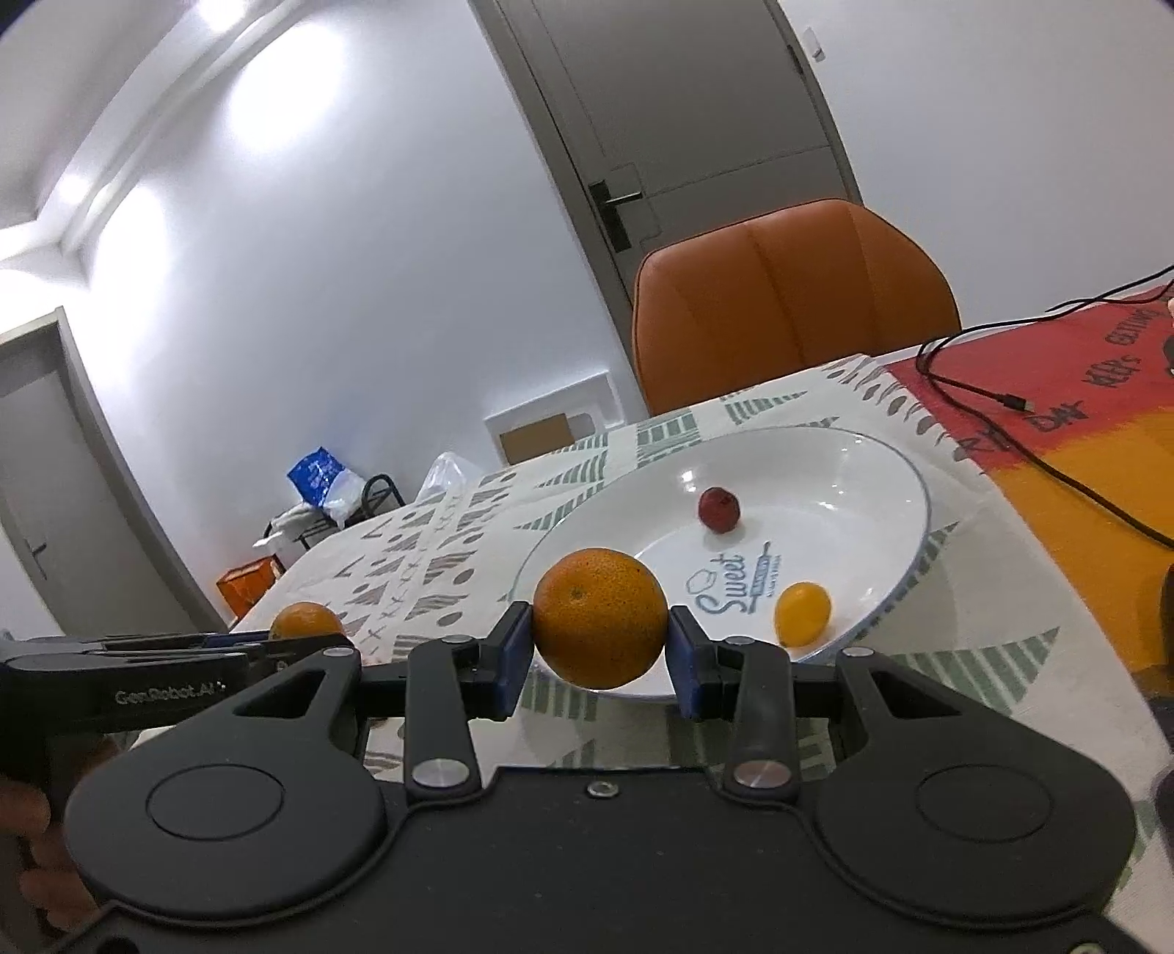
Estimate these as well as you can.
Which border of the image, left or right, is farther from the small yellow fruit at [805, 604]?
left
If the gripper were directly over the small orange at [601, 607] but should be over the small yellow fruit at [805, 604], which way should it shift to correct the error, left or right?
right
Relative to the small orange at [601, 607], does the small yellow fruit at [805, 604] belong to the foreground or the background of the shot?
the background
